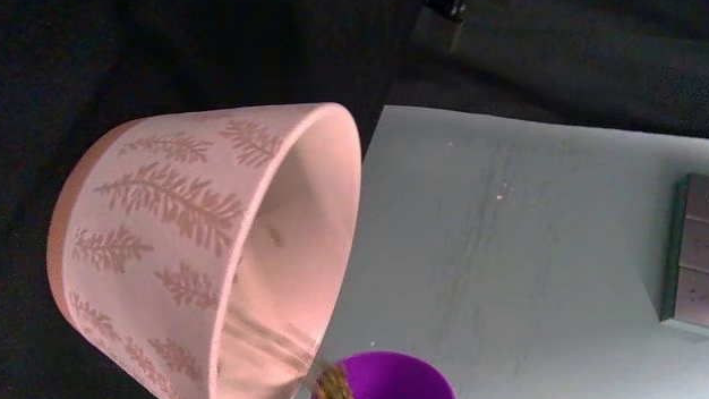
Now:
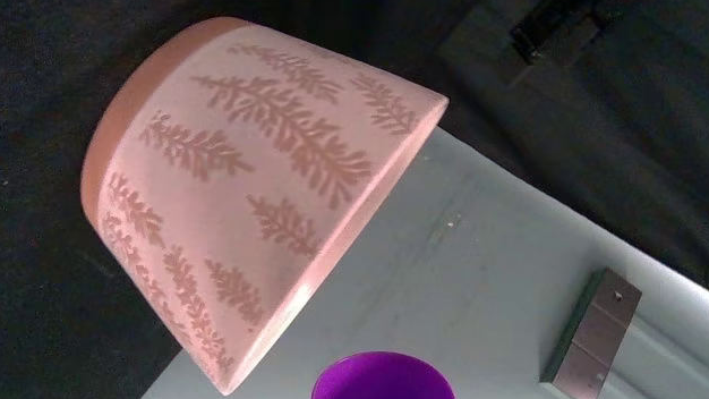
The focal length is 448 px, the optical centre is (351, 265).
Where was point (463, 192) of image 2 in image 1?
[500, 160]
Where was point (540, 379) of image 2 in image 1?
[660, 317]
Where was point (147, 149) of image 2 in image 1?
[80, 263]
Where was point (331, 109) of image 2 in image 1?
[202, 167]
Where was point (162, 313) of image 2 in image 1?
[157, 395]
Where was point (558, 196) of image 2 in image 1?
[601, 123]
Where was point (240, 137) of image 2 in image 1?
[137, 224]
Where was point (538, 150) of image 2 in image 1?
[559, 87]
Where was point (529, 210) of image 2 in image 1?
[577, 149]
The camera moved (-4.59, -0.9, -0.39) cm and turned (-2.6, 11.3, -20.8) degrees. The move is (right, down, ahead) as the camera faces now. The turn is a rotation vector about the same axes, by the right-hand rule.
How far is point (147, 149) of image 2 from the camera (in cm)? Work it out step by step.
Match in image 1: (80, 263)
Lens distortion: small
With the camera's turn undone = (80, 263) rotated by (2.6, -11.3, 20.8) degrees = (-33, 112)
Disparity in x = -33 - 147 = -180 px
Pixels from centre = -33 - 351 = -384 px
Depth = (focal length * move right - pixels from centre * move ahead) / disparity = (448 * (-4.59) - (-384) * (-0.39)) / (-180) = (-2056.32 - 149.76) / (-180) = -2206.08 / (-180) = 12.3 cm
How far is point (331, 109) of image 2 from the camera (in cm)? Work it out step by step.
Match in image 1: (202, 167)
Lens distortion: small
With the camera's turn undone = (202, 167) rotated by (2.6, -11.3, 20.8) degrees = (149, 69)
Disparity in x = 149 - 331 = -182 px
Pixels from centre = 149 - 351 = -202 px
Depth = (focal length * move right - pixels from centre * move ahead) / disparity = (448 * (-4.59) - (-202) * (-0.39)) / (-182) = (-2056.32 - 78.78) / (-182) = -2135.1 / (-182) = 11.7 cm
